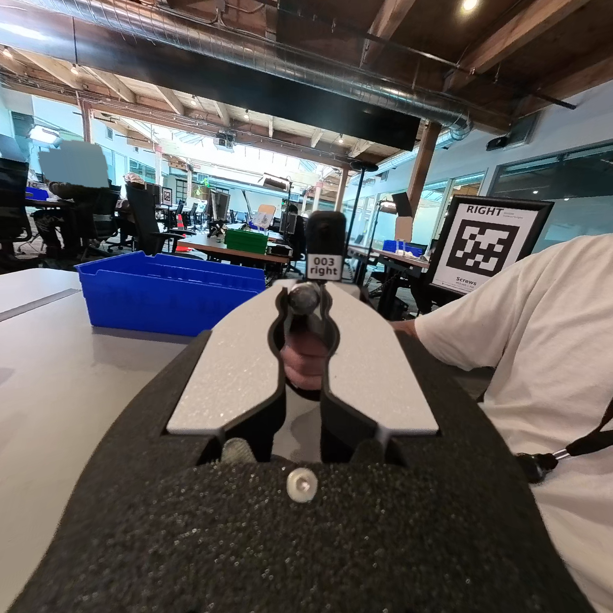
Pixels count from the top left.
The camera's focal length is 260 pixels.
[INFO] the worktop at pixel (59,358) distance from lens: 0.34 metres.
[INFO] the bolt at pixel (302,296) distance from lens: 0.13 metres.
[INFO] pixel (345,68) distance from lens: 3.10 metres.
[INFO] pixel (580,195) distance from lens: 3.05 metres.
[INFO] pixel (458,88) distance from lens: 3.29 metres.
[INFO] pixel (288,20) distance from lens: 2.90 metres.
